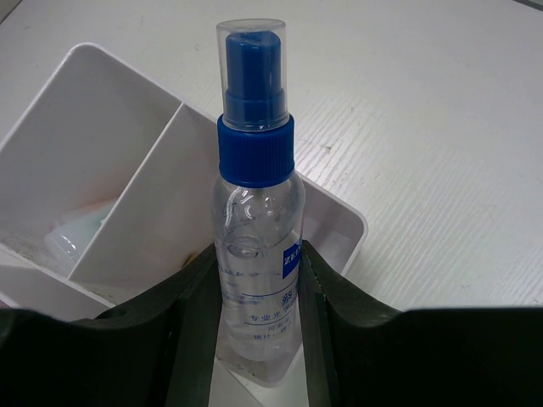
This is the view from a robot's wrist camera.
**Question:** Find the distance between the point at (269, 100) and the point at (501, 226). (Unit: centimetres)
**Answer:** My estimate is 20.0 cm.

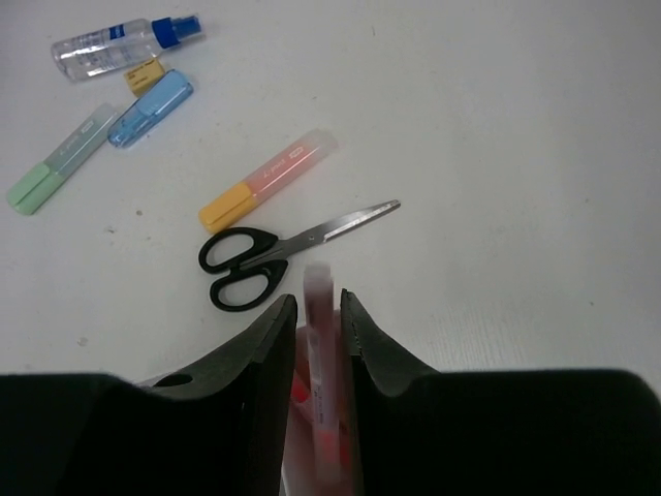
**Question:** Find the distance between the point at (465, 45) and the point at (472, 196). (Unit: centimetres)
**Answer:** My estimate is 13.6 cm.

